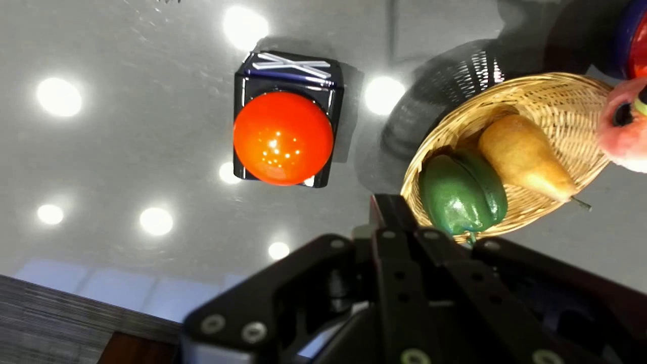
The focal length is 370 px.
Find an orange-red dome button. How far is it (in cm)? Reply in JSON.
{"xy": [281, 125], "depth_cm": 30.4}
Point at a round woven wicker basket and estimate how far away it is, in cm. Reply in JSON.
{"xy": [556, 97], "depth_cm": 37.9}
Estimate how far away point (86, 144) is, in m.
0.430
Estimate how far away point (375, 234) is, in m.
0.128
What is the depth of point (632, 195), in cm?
47.4
